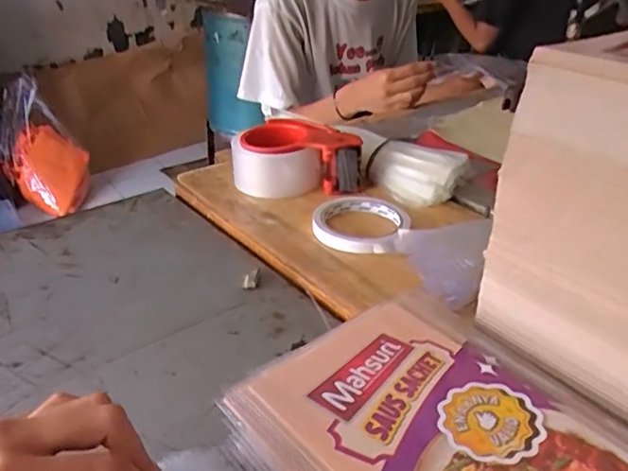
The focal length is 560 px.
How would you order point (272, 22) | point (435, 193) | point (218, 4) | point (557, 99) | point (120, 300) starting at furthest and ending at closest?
point (218, 4) → point (272, 22) → point (435, 193) → point (120, 300) → point (557, 99)

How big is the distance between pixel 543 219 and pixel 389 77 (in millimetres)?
604

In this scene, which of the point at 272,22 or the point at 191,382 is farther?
the point at 272,22

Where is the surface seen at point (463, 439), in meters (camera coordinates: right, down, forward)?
(0.079, 0.107, 0.293)

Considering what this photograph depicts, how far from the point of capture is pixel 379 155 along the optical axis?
2.101ft

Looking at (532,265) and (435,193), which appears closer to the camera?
(532,265)

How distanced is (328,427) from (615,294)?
0.571ft

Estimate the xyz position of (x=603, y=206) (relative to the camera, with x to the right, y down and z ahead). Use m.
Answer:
(0.152, -0.015, 0.293)

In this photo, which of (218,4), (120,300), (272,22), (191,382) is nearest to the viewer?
(191,382)

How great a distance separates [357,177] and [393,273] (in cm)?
16.4

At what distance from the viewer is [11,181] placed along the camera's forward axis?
7.459 feet

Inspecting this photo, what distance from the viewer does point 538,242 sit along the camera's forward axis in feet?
1.091

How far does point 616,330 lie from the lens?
315 millimetres

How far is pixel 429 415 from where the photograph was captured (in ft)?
1.006

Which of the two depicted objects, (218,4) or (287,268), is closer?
(287,268)

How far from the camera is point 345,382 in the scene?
0.327m

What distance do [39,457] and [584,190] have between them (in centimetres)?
28.8

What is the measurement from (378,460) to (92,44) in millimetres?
2584

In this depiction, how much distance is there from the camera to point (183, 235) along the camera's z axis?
56.2cm

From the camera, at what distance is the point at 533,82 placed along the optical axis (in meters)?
0.308

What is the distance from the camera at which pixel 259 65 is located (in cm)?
110.5

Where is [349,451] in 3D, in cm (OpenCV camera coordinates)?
(1.8, 11.1, 28.7)

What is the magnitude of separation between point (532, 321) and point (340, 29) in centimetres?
89.9
